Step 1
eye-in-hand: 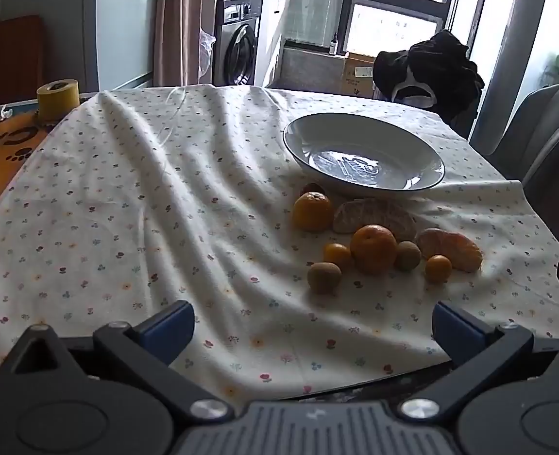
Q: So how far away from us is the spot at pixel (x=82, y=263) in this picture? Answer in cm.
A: 28.8 cm
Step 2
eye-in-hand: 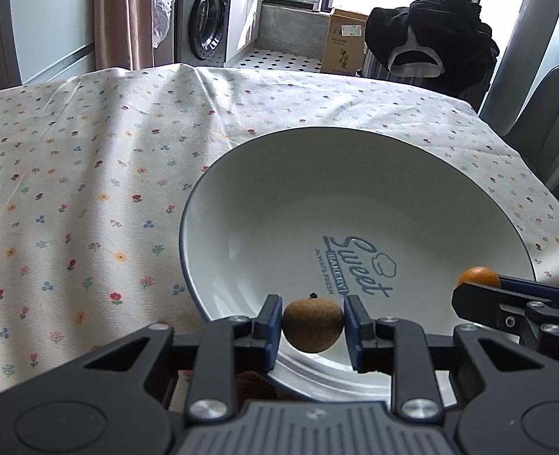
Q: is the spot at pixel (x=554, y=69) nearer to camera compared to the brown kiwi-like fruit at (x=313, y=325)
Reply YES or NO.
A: NO
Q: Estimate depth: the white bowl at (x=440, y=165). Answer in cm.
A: 24.7 cm
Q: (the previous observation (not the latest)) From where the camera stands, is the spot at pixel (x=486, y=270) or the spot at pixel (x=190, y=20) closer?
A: The spot at pixel (x=486, y=270)
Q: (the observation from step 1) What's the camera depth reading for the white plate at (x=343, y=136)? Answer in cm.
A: 49.8 cm
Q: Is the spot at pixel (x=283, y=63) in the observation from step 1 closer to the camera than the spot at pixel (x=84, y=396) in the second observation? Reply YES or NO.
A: NO
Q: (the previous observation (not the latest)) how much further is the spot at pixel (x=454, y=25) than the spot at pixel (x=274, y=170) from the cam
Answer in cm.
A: 172.3 cm
